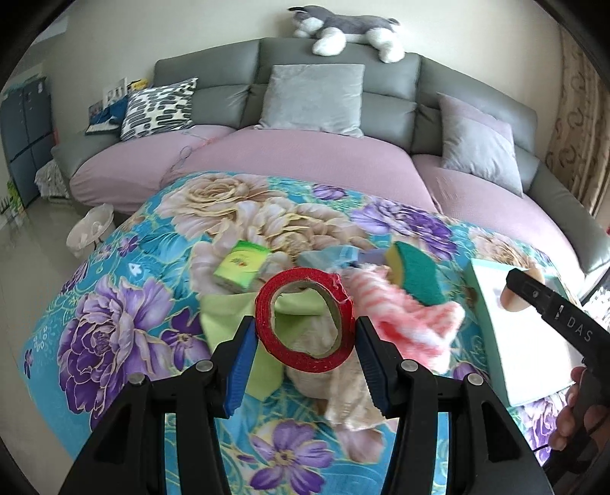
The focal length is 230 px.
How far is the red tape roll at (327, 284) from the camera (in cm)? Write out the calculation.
Real span ≈ 5.5 cm
Edge pixels: (305, 267), (305, 371)
Apparent span = 371 − 267 = 104 px
Depth = focal length × real span ÷ apparent span = 230 × 5.5 ÷ 104 = 12.2 cm
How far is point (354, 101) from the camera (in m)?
0.738
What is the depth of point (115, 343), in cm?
19.3
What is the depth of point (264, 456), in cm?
14.7
